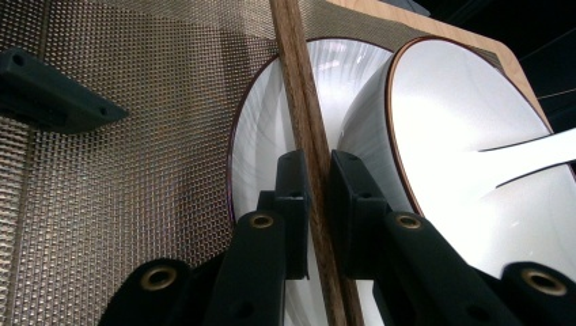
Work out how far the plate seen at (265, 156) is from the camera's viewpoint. 0.137 meters
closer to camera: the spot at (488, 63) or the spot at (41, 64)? The spot at (41, 64)
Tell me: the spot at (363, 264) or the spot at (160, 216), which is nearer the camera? The spot at (363, 264)
